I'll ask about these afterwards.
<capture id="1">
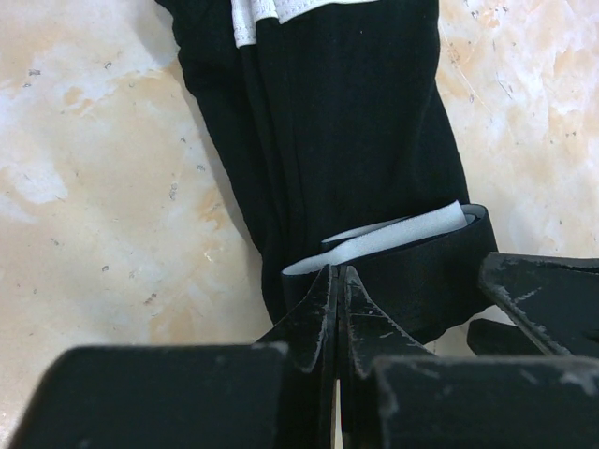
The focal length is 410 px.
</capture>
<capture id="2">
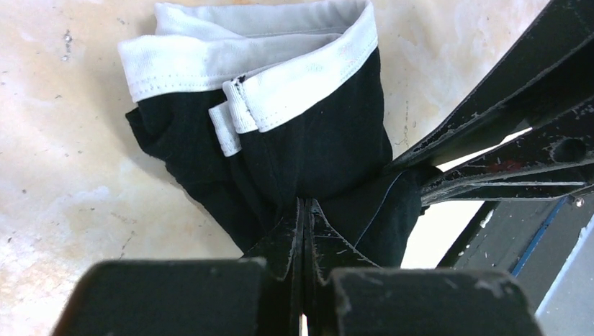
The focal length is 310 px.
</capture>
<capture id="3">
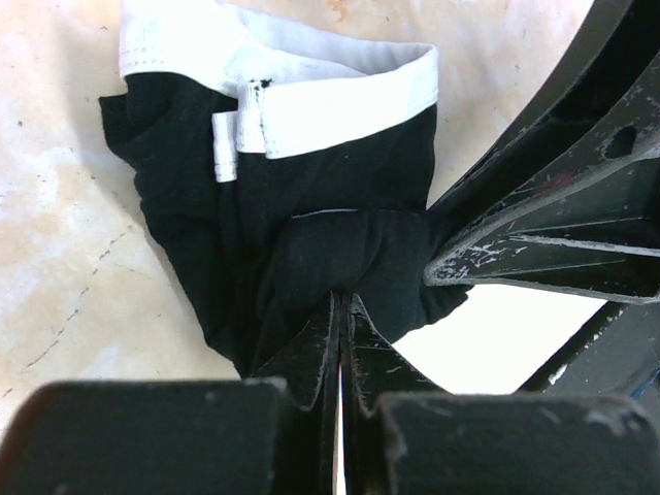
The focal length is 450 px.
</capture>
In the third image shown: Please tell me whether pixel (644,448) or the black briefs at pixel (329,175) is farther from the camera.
The black briefs at pixel (329,175)
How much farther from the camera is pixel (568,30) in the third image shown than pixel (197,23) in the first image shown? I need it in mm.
106 mm
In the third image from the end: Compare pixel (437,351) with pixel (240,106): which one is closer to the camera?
Pixel (240,106)
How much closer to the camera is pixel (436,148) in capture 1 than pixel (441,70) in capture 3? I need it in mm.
37 mm
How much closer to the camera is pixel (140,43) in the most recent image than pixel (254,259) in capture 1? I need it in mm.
44 mm
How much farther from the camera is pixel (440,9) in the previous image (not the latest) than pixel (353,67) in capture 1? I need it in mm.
47 mm
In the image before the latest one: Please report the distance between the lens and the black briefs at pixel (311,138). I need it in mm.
138 mm
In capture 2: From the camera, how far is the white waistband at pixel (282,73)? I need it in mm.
110 mm
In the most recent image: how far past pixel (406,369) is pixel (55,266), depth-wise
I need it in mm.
47 mm
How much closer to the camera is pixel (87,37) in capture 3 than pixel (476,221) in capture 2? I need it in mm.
99 mm
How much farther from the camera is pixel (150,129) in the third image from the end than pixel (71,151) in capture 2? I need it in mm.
31 mm
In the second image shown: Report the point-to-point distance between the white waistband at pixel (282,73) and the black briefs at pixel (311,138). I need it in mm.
37 mm
